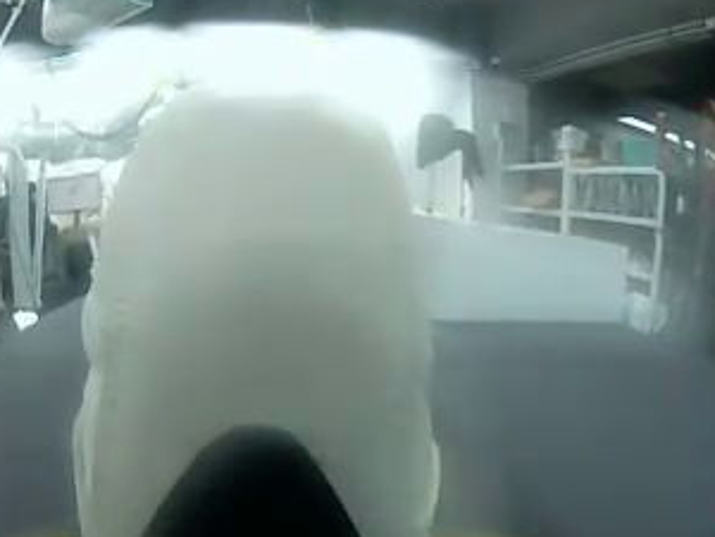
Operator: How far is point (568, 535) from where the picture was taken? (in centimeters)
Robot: 15.1 cm
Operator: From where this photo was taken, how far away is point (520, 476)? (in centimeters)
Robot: 19.4 cm
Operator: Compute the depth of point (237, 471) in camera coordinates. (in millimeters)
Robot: 64 mm
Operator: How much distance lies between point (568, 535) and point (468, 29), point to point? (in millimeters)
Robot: 5294 mm
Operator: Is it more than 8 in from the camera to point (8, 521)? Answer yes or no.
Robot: no
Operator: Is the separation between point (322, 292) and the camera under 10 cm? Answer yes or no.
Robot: yes
